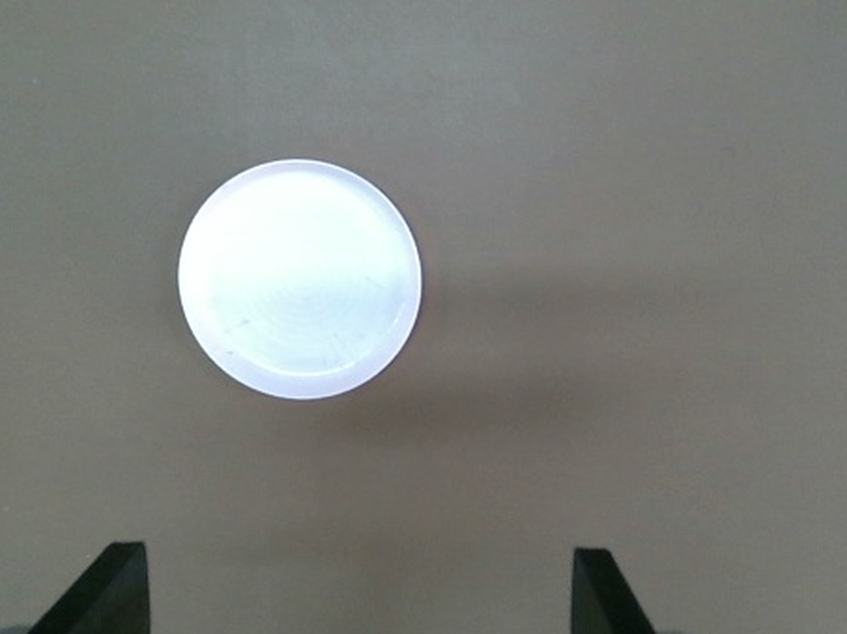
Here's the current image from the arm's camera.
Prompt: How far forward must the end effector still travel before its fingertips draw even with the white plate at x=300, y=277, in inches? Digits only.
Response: 15.8

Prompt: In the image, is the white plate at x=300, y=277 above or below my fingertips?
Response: above

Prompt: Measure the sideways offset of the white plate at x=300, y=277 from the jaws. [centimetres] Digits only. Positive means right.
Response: -7.3

